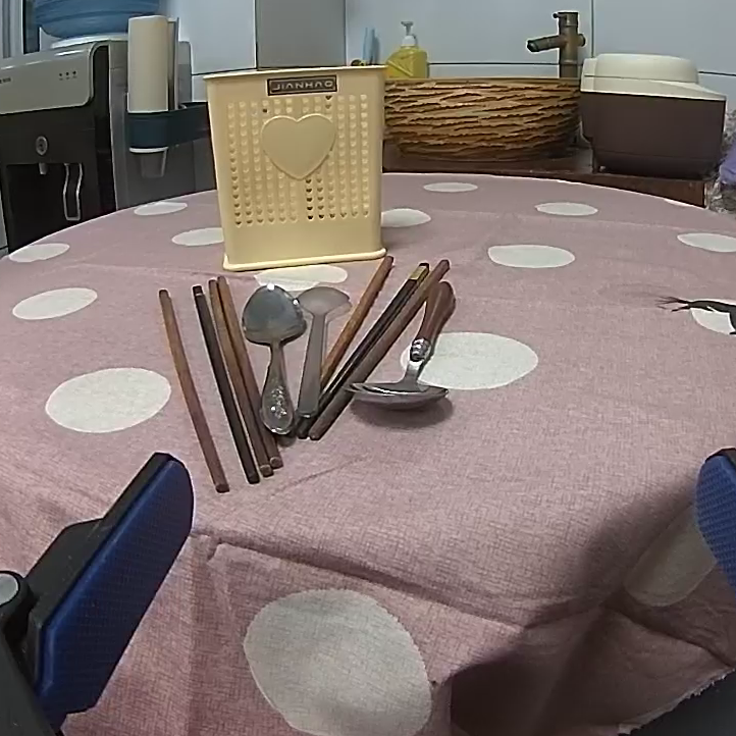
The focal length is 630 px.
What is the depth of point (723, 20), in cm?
121.0
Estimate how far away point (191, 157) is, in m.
1.177
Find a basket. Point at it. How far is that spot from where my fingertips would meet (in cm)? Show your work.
Where the fingertips would meet: pixel (448, 451), depth ≈ 12.9 cm
Basket: pixel (297, 142), depth ≈ 46.6 cm
Ahead = object depth - fingertip depth = 46.6 - 12.9 = 33.7 cm
Right of the fingertips ≈ -11.3 cm
Down from the fingertips ≈ -14.1 cm
Distance = sqrt(ahead^2 + right^2 + down^2) = sqrt(33.7^2 + (-11.3)^2 + (-14.1)^2) = 38.2 cm
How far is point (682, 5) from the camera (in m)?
1.226
